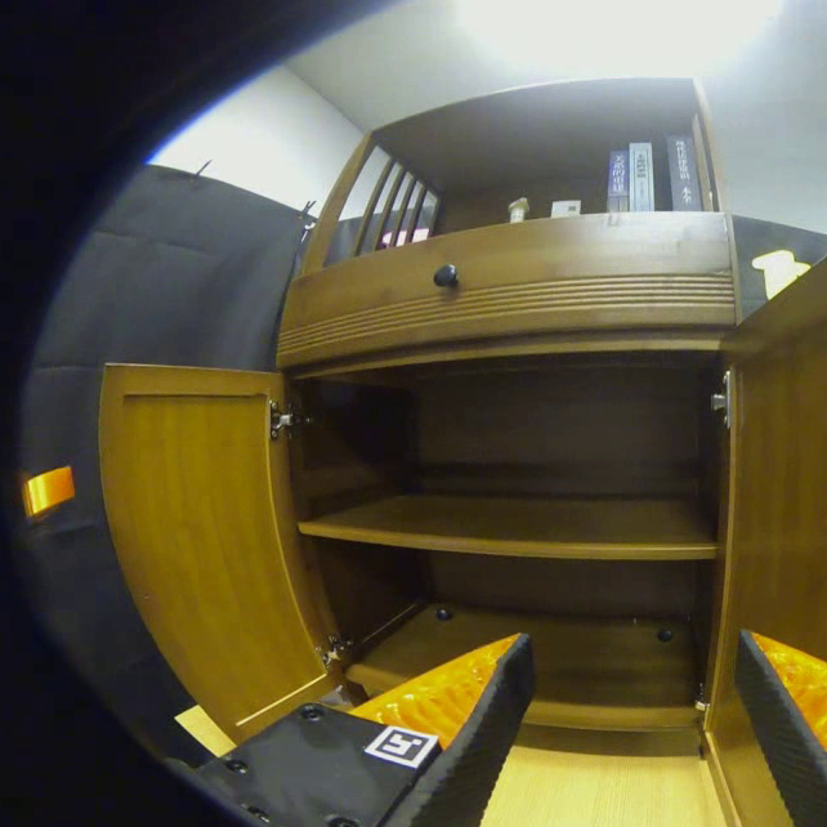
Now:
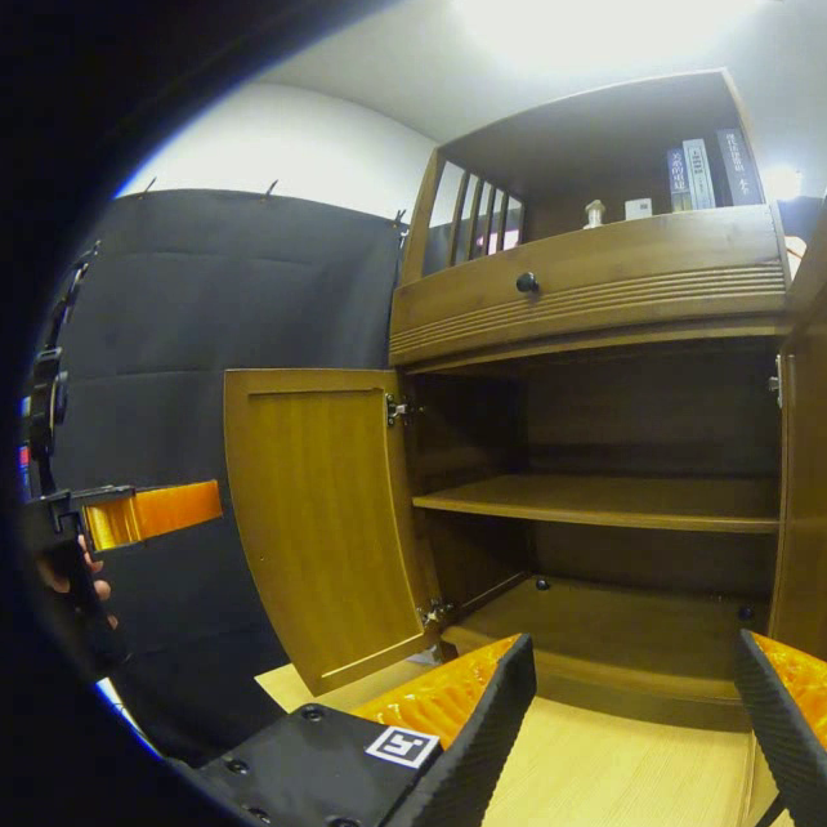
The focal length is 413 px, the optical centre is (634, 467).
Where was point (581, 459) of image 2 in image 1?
[478, 479]
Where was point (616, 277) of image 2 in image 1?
[548, 277]
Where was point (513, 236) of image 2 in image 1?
[422, 234]
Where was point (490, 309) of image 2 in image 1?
[398, 306]
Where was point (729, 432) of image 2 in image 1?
[639, 451]
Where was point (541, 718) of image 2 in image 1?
hidden
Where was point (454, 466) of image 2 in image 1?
[342, 488]
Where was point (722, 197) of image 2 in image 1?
[662, 204]
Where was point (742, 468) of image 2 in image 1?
[655, 489]
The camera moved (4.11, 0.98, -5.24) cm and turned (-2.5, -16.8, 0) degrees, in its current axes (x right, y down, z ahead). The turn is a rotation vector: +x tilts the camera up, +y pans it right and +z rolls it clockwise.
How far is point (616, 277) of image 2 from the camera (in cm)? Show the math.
In image 1: (548, 277)
Lens distortion: too large to triangulate
Depth by eye ≈ 40.0 cm
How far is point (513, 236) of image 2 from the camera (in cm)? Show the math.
In image 1: (422, 234)
Lens distortion: too large to triangulate
Depth by eye ≈ 79.4 cm
